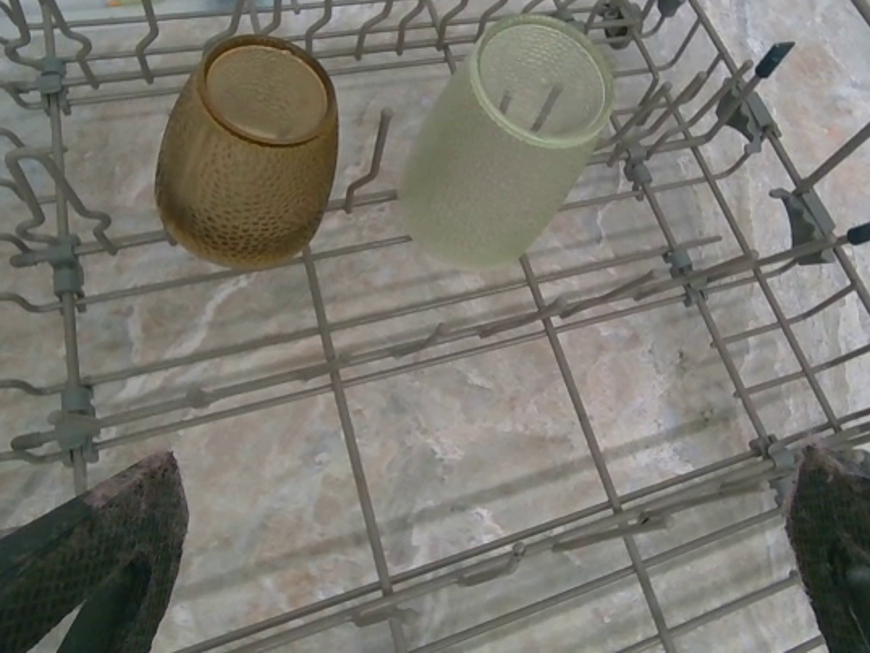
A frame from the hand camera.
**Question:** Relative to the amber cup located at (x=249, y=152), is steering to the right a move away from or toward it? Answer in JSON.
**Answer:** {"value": "away from"}

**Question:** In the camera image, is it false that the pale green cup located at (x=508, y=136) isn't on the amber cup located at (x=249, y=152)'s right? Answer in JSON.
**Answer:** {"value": "yes"}

